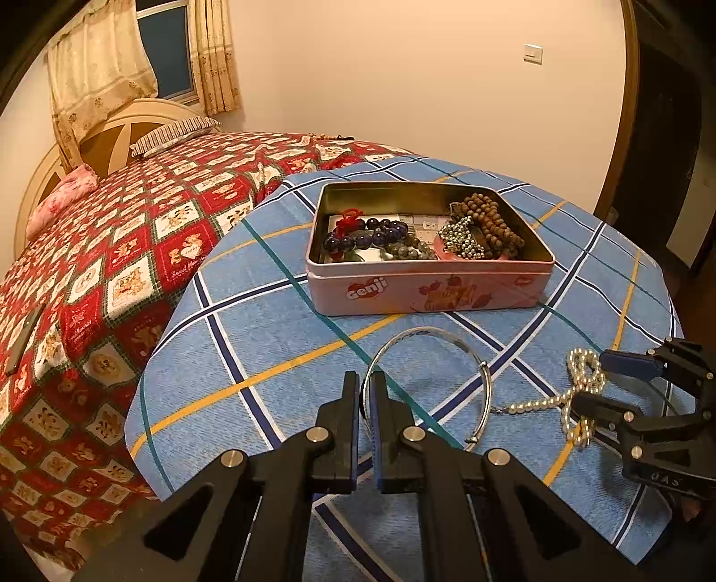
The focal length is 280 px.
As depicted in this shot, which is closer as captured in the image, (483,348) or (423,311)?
(483,348)

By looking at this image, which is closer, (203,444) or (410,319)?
(203,444)

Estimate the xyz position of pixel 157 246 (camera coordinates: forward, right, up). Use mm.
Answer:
(301, -285, 86)

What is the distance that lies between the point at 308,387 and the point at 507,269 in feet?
0.52

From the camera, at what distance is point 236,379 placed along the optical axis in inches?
6.12

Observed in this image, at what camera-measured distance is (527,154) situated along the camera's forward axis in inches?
37.26

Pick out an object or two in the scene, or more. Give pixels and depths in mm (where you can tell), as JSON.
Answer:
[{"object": "red patterned quilt", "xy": [112, 269]}, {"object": "open pink tin", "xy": [425, 291], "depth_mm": 190}, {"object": "pearls", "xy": [537, 405], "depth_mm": 144}, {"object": "silver bangle", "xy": [447, 335]}]

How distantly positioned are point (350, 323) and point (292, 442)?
0.13 meters

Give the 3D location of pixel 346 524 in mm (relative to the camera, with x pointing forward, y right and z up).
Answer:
(100, -7, -101)

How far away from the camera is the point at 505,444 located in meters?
0.13

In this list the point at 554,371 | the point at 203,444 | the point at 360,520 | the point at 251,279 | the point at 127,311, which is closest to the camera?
the point at 360,520

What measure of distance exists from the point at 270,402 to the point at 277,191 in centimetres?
29.3

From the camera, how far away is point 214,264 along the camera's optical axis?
0.24m

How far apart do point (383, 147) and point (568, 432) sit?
0.66m

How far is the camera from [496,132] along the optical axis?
984 millimetres

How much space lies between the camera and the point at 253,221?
29.4 centimetres

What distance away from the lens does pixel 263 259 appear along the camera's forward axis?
0.24 meters

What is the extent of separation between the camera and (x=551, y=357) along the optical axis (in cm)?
16.8
